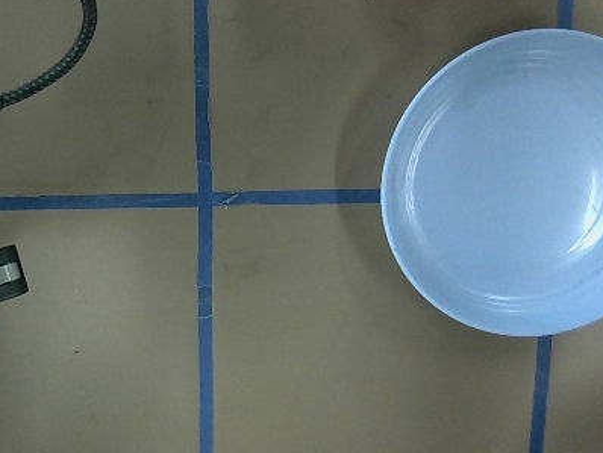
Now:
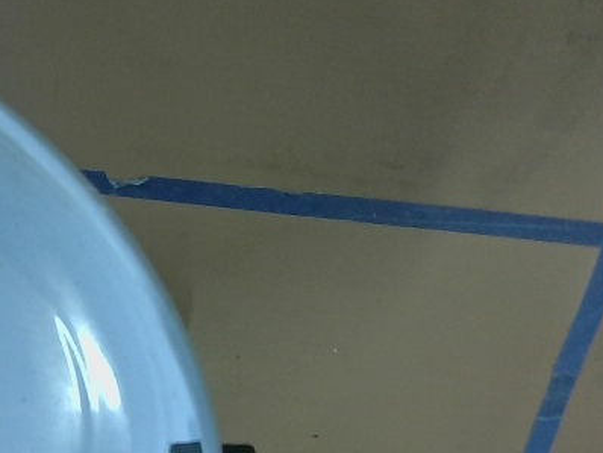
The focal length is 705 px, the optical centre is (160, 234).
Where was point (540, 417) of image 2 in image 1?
[200, 317]
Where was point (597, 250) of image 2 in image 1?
[197, 208]
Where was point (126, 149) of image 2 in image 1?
out of view
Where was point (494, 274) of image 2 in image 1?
[149, 230]
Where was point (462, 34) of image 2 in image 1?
[98, 104]
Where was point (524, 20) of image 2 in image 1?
[125, 95]
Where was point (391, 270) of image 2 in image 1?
[95, 235]
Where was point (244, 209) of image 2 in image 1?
[10, 209]
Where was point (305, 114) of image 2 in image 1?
[32, 153]
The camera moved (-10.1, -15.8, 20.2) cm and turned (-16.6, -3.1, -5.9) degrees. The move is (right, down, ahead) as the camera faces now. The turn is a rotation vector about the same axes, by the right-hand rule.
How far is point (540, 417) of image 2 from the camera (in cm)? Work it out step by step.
Same point in image 1: (200, 317)
Lens distortion: small
With the camera's turn undone = (200, 317) rotated by (16.6, 3.1, 5.9) degrees = (241, 117)
Disparity in y = 117 - 417 = -300 px
Pixels from centre = 117 - 234 = -117 px
Depth = (focal length · move down - pixels from centre · move ahead) / disparity = (705 · (-15.8) - (-117) · 20.2) / (-300) = (-11139 - (-2363.4)) / (-300) = -8775.6 / (-300) = 29.3 cm
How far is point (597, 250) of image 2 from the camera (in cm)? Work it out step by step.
Same point in image 1: (197, 208)
Lens distortion: small
With the camera's turn undone = (197, 208) rotated by (16.6, 3.1, 5.9) degrees = (252, 1)
Disparity in x = 252 - 597 = -345 px
Pixels from centre = 252 - 160 = 92 px
Depth = (focal length · move right - pixels from centre · move ahead) / disparity = (705 · (-10.1) - 92 · 20.2) / (-345) = (-7120.5 - 1858.4) / (-345) = -8978.9 / (-345) = 26.0 cm
